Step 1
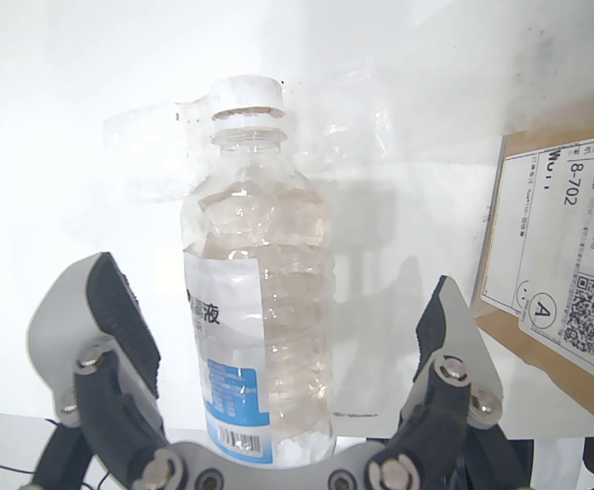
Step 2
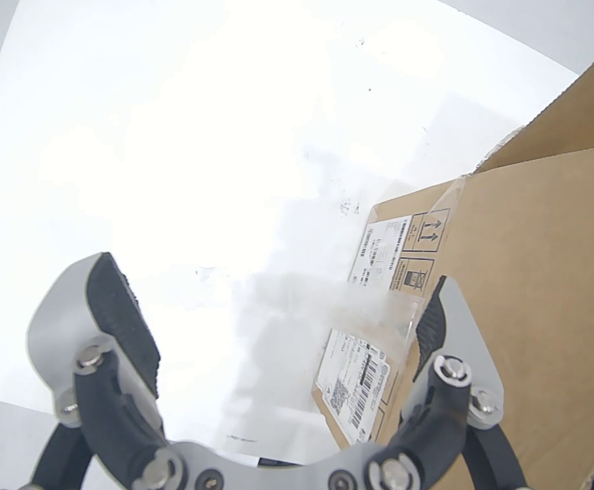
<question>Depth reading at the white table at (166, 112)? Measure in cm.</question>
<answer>33.0 cm</answer>
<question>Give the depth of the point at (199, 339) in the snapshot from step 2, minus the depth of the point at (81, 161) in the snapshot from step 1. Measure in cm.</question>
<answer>17.6 cm</answer>
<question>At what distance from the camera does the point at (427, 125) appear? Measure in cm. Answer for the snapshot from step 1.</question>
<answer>16.5 cm</answer>
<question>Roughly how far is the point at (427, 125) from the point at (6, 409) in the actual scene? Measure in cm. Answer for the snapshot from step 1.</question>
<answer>32.8 cm</answer>
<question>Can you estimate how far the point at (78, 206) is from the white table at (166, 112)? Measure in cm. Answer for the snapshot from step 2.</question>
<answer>13.6 cm</answer>
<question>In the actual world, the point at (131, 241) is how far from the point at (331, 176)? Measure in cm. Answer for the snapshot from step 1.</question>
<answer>11.7 cm</answer>
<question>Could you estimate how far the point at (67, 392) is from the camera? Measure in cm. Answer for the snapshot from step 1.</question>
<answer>7.9 cm</answer>
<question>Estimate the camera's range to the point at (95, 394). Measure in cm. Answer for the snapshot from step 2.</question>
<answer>7.1 cm</answer>
